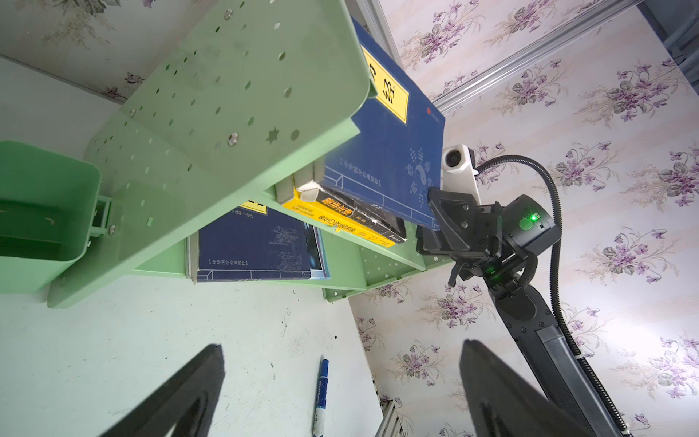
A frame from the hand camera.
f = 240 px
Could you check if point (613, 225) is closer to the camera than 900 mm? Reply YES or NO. YES
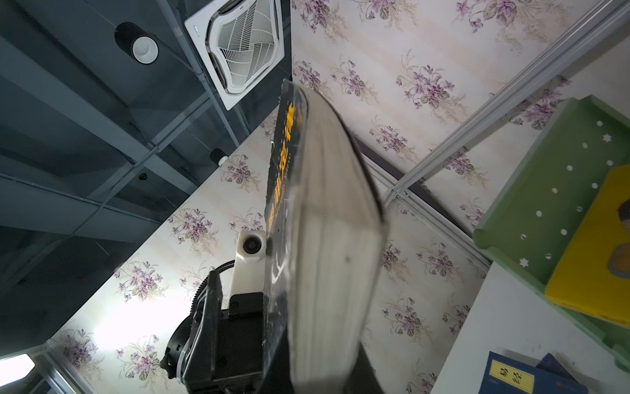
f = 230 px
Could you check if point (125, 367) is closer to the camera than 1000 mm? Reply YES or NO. YES
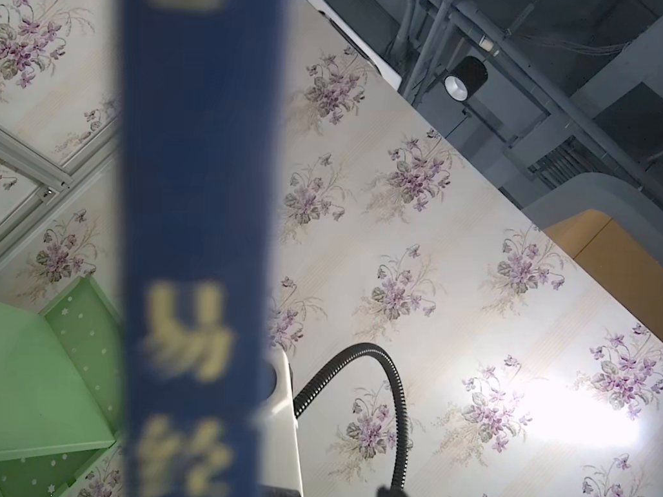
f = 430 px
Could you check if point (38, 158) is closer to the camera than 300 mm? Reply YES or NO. NO
